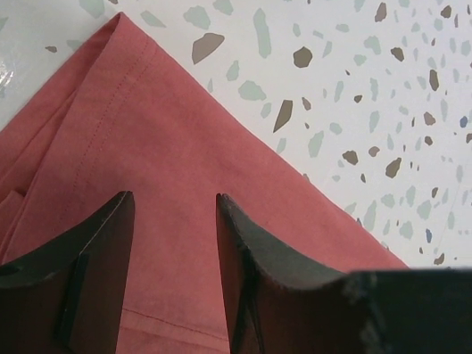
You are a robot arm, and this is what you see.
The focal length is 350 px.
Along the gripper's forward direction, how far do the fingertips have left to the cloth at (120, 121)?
5 centimetres.
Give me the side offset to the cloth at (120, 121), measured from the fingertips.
Left 3 centimetres.
